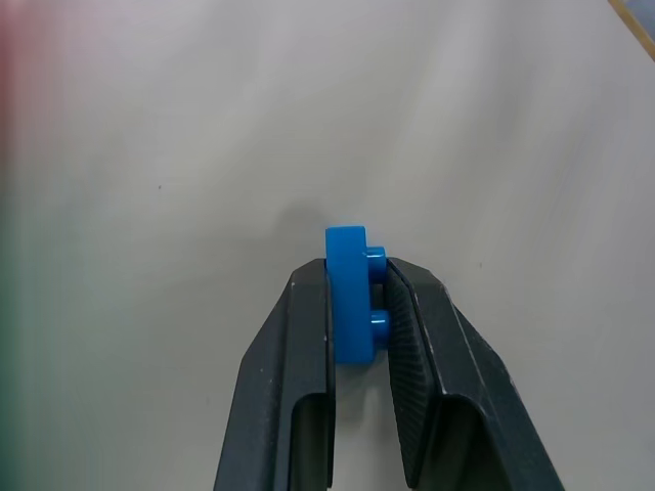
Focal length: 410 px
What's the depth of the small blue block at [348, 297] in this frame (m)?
0.090 m
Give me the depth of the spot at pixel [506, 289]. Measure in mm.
100 mm
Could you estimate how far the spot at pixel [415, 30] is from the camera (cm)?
13.2 cm
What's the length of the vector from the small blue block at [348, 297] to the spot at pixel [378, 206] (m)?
0.032 m
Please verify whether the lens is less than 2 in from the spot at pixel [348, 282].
nope
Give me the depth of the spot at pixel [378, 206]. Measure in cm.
11.1 cm
